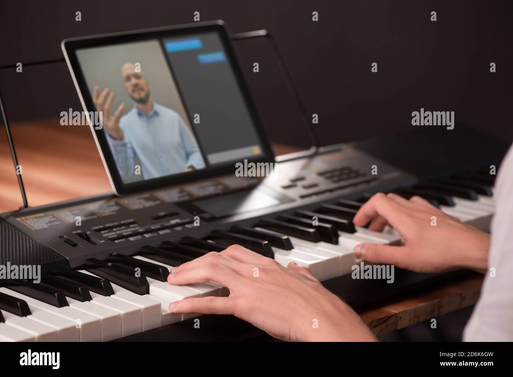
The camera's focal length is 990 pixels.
> Tell me if the white piano key at pixel 310,257 would slide into a 4 centimeters opening without touching the sides. True or false?
true
> What width must the gripper clear to close on the black piano key at pixel 243,242?
1.1 centimeters
> Please compare the tablet at pixel 166,105 and the white piano key at pixel 310,257 and say which is nearer to the camera.
the white piano key
> how wide the tablet at pixel 166,105 is?
26.2 centimeters
